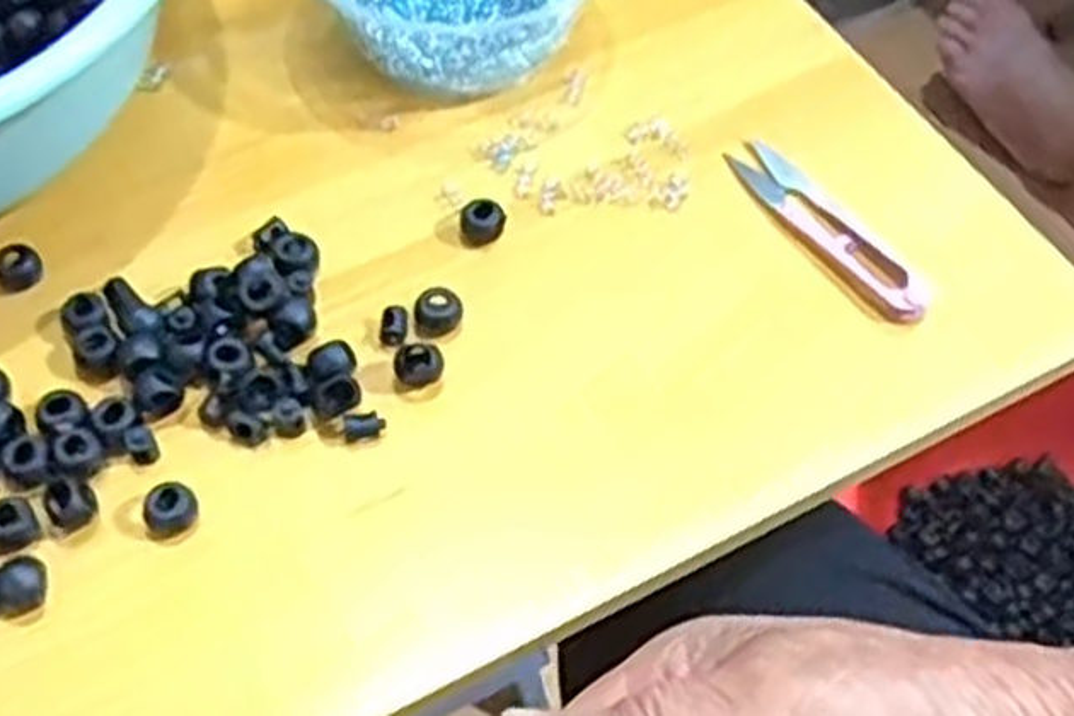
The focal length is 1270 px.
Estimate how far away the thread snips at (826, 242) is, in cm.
50.2
